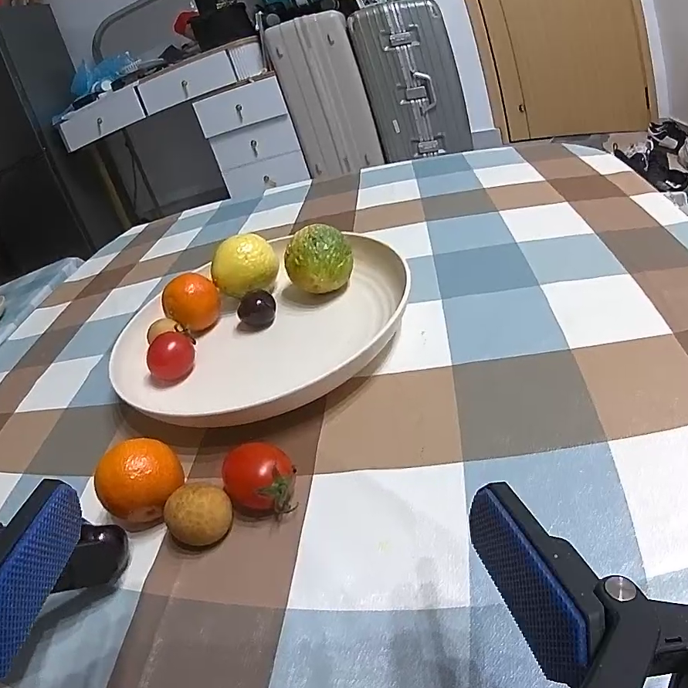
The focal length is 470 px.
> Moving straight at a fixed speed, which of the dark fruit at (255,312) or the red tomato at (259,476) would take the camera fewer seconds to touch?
the red tomato
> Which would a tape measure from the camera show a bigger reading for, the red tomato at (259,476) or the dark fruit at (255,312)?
the dark fruit
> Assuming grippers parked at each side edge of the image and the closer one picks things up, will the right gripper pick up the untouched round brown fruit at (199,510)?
no
